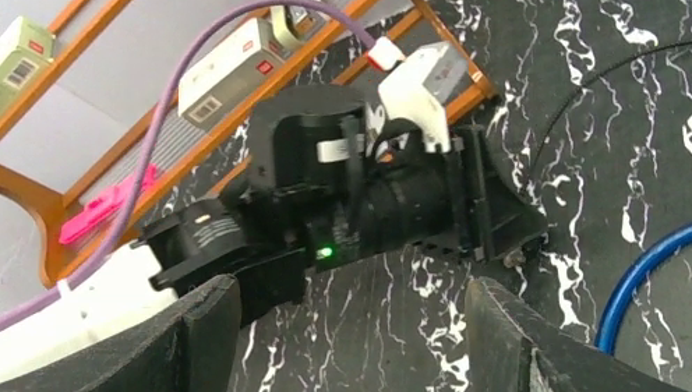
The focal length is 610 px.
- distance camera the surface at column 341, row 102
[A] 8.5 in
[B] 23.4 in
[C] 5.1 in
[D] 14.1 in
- [D]
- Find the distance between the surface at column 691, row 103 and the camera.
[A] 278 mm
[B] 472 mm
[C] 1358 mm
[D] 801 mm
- [B]
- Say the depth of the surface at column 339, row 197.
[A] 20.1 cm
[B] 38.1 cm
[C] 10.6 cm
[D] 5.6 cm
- [B]
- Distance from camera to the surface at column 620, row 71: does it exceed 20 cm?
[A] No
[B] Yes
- [B]
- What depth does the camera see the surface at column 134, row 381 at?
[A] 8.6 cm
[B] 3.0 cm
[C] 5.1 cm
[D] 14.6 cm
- [A]
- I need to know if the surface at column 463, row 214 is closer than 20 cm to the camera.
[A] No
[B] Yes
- [A]
